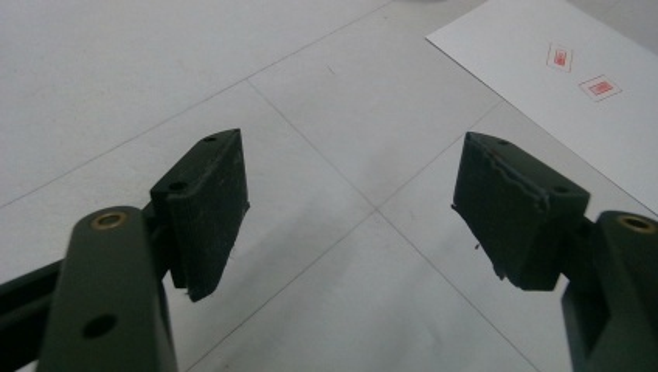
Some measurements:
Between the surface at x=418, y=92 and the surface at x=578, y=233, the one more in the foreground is the surface at x=578, y=233.
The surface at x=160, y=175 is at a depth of 5.4 inches.
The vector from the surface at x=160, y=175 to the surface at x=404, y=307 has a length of 4.3 inches.
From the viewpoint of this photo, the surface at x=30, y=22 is 6.8 inches away.
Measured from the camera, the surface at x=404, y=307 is 4.8 inches away.
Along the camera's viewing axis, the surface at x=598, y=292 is 2.4 inches out.
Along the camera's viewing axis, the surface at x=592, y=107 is 7.0 inches out.
